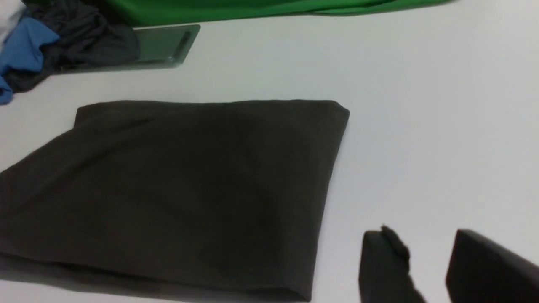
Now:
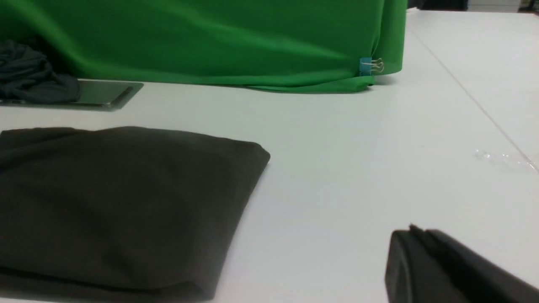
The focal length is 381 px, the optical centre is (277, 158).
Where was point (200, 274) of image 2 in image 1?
[294, 276]
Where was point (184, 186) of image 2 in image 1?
[263, 171]
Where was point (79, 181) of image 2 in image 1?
[160, 174]
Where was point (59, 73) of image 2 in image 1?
[114, 25]
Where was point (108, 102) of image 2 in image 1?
[169, 56]
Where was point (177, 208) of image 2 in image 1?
[260, 200]
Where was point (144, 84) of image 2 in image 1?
[200, 26]
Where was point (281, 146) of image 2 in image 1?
[359, 95]
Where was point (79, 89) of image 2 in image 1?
[138, 43]
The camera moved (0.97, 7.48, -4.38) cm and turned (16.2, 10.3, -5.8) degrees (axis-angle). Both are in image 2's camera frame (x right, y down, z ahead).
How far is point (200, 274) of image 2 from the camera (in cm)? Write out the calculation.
Match in image 1: (294, 276)
Lens distortion: small
Corrected for the turn = (294, 276) rotated by (-16.2, -10.3, 5.8) degrees = (202, 409)
Disparity in y = 409 − 274 = 135 px
Pixels from centre = 409 − 158 = 251 px
Depth = (focal length × move down − pixels from centre × move ahead) / disparity = (381 × 7.48 − 251 × (-4.38)) / 135 = (2849.88 − (-1099.38)) / 135 = 3949.26 / 135 = 29.3 cm
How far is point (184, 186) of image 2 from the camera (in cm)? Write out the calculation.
Match in image 1: (263, 171)
Lens distortion: small
Corrected for the turn = (263, 171) rotated by (-16.2, -10.3, 5.8) degrees = (183, 279)
Disparity in y = 279 − 186 = 93 px
Pixels from centre = 279 − 158 = 121 px
Depth = (focal length × move down − pixels from centre × move ahead) / disparity = (381 × 7.48 − 121 × (-4.38)) / 93 = (2849.88 − (-529.98)) / 93 = 3379.86 / 93 = 36.3 cm
